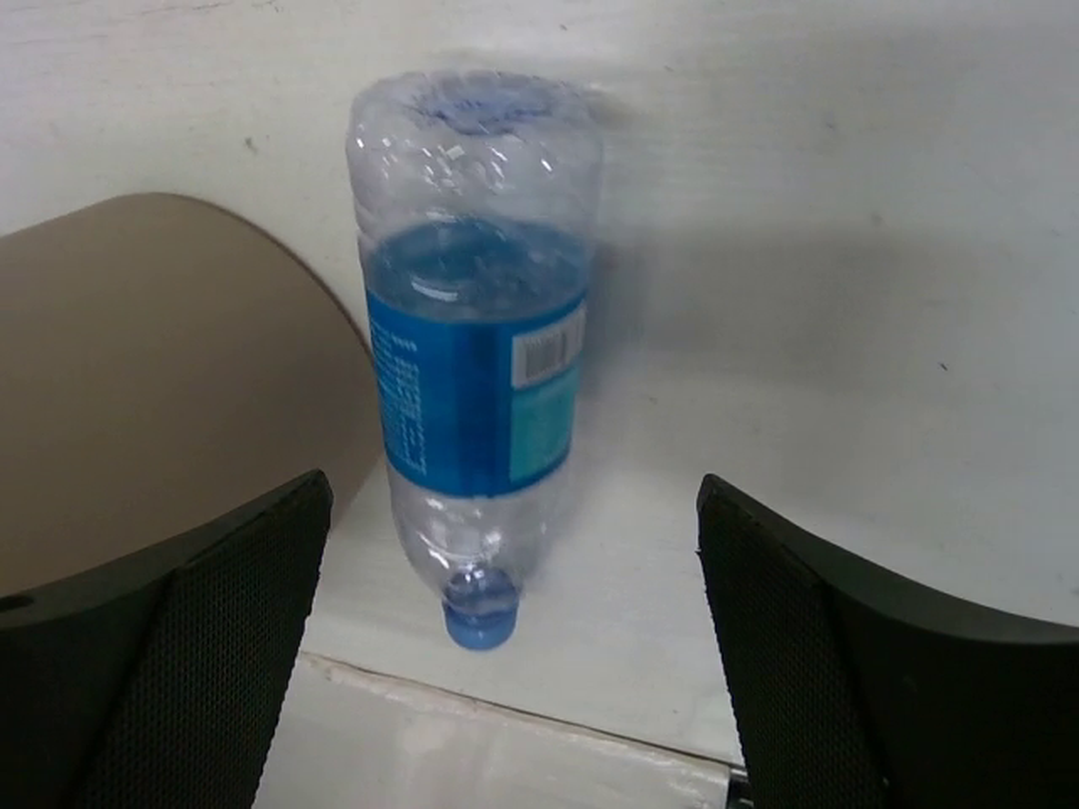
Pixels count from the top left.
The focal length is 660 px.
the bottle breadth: 6cm
